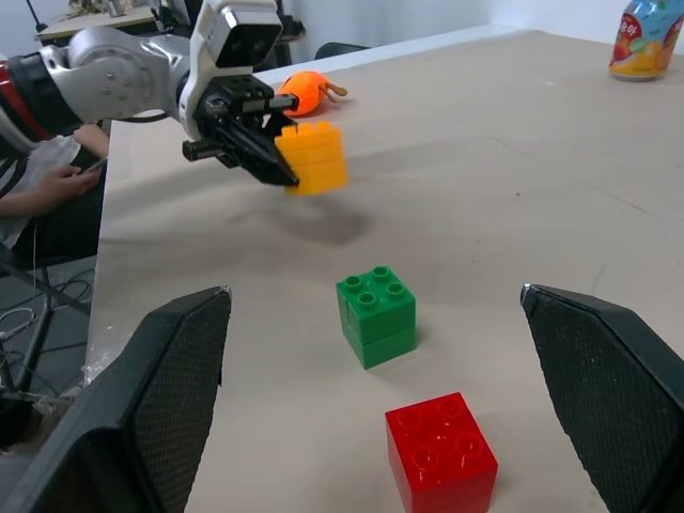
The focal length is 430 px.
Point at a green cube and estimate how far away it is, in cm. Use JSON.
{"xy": [376, 304], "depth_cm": 20.0}
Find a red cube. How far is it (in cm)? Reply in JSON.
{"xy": [442, 464], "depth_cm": 13.5}
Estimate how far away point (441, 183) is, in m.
0.36
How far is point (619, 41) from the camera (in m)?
0.55
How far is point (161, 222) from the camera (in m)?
0.37
